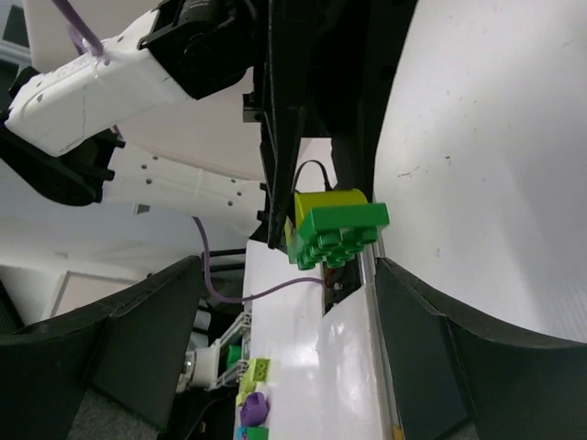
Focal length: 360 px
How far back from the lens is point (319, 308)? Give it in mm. 590
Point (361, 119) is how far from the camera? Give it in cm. 17.1
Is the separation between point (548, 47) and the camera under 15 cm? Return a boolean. false
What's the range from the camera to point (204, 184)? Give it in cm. 44.8
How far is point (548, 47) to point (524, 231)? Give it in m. 0.165
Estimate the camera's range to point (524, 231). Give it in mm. 291
